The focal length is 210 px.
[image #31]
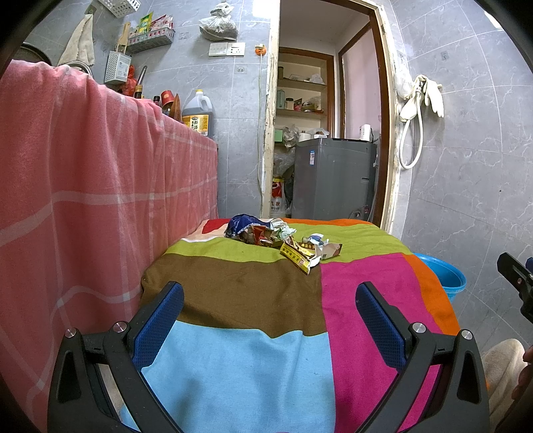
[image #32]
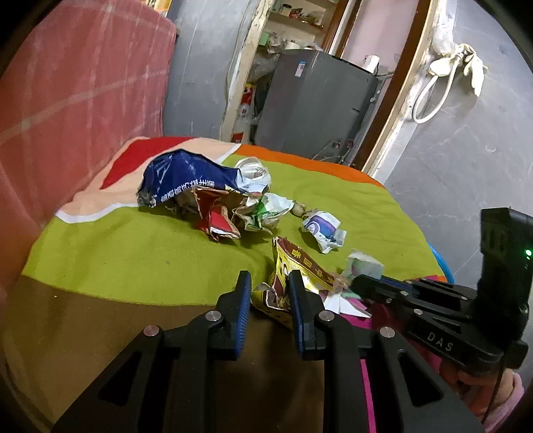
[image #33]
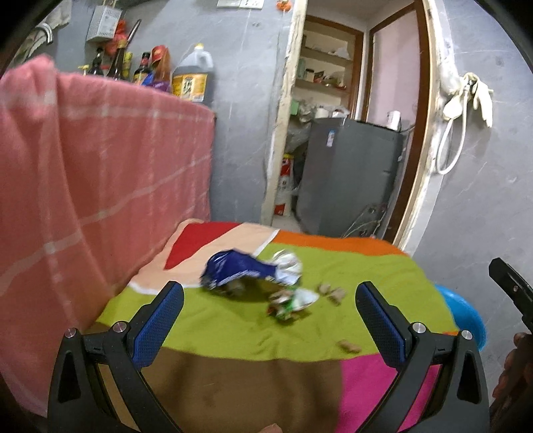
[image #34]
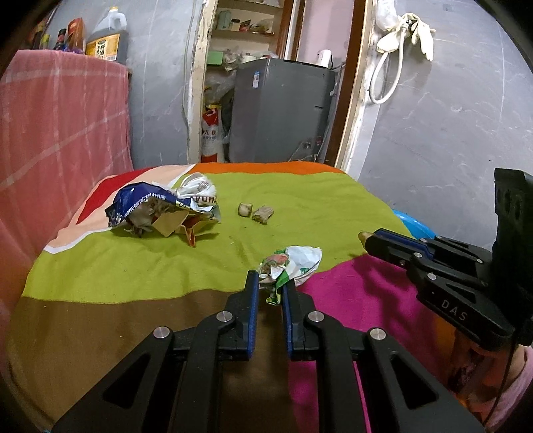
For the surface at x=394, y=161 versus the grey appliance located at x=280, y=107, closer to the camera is the surface at x=394, y=161.
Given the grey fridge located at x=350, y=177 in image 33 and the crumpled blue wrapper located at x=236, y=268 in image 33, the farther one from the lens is the grey fridge.
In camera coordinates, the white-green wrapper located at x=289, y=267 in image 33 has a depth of 27.6 centimetres.
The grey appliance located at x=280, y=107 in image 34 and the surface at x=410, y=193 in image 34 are 82.0 centimetres apart.
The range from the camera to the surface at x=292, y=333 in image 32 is 11.8 centimetres.
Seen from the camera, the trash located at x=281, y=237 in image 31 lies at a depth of 36.9 centimetres.
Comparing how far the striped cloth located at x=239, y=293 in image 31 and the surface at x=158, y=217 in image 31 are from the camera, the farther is the surface at x=158, y=217 in image 31.
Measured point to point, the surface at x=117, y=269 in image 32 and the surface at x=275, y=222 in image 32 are 13.1 centimetres apart.
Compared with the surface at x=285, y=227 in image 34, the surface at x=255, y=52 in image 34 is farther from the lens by 121.4 centimetres.
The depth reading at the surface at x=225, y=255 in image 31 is 32.3 centimetres.
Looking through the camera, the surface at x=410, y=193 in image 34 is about 73.5 centimetres away.
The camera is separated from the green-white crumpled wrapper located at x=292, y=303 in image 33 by 20.1 centimetres.
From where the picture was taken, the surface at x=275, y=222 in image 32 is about 17.6 centimetres away.
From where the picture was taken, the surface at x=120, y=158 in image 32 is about 20.4 centimetres away.
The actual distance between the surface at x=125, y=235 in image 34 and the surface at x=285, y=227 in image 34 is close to 17.7 centimetres.
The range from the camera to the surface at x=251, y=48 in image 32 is 46.0 centimetres.
